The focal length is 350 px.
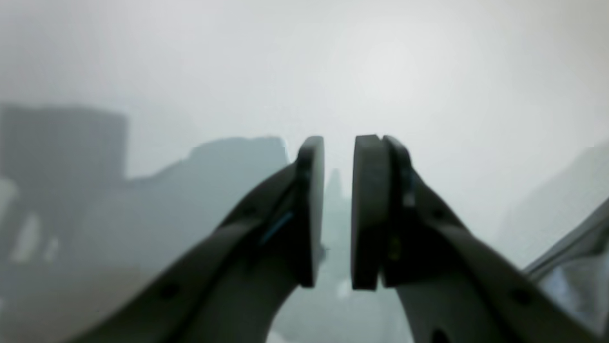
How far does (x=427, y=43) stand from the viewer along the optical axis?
16.6 centimetres

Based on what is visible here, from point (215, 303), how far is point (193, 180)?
0.129m

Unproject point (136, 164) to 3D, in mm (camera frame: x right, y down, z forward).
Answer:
(-81, -3, 184)

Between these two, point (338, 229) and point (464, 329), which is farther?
point (338, 229)

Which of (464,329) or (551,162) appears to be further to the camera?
(551,162)

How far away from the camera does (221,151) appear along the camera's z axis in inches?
7.18

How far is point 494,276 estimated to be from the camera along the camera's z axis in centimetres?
6.0

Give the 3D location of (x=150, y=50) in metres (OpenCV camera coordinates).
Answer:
(-0.070, -0.056, 0.175)

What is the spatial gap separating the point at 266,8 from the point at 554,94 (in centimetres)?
15.1

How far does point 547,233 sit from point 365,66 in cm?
13.7

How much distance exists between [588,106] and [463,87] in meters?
0.069

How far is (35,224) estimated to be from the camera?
0.186m

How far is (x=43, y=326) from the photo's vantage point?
193mm

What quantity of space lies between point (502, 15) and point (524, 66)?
1.08 inches

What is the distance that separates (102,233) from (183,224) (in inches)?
1.52

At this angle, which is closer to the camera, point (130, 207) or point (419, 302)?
point (419, 302)

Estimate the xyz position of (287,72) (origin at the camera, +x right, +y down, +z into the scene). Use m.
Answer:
(-0.007, -0.048, 0.174)

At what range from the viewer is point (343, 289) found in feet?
0.637

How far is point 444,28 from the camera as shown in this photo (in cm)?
16.5

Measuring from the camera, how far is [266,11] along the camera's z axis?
16.9cm

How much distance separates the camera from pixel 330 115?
0.176m
